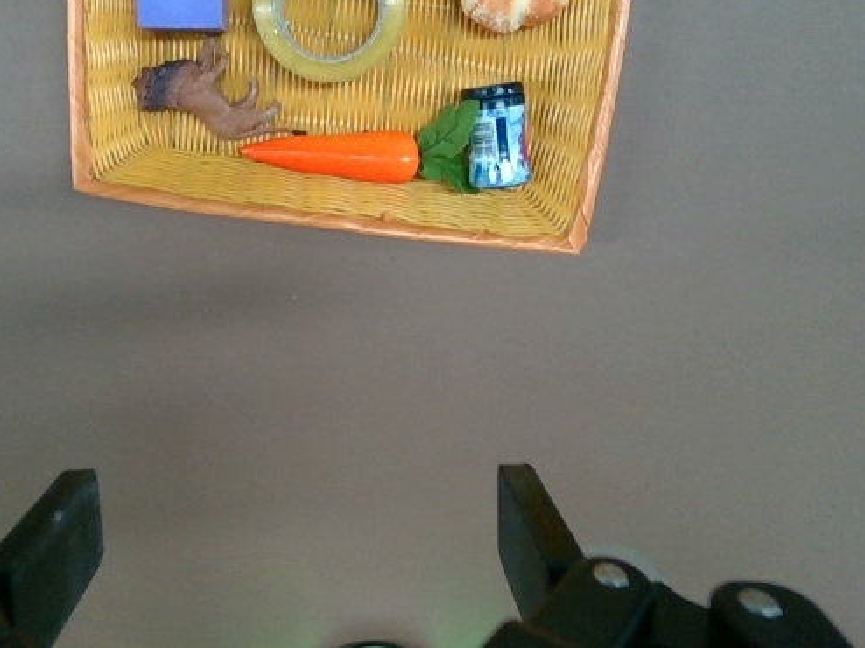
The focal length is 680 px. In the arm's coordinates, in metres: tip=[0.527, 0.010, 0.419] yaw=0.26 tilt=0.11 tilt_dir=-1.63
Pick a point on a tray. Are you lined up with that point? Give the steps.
Tray: at (342, 214)
Where the gripper would land: (342, 204)
Gap right in the image: about 0.000 m
Gap up in the image: about -0.006 m
Image right, in the arm's axes = (cos(yaw), sin(yaw)) = (cos(0.26), sin(0.26)) = (0.966, 0.257)
Image up, in the arm's axes = (-sin(yaw), cos(yaw)) = (-0.257, 0.966)
Move = gap right * image right + gap up * image up = 0.000 * (0.966, 0.257) + (-0.006) * (-0.257, 0.966) = (0.002, -0.006) m
New position = tip + move = (0.527, 0.010) + (0.002, -0.006) = (0.529, 0.004) m
Distance to move = sqrt(0.002^2 + (-0.006)^2) = 0.006 m
Lined up (within 0.02 m)? 0.006 < 0.02, so yes
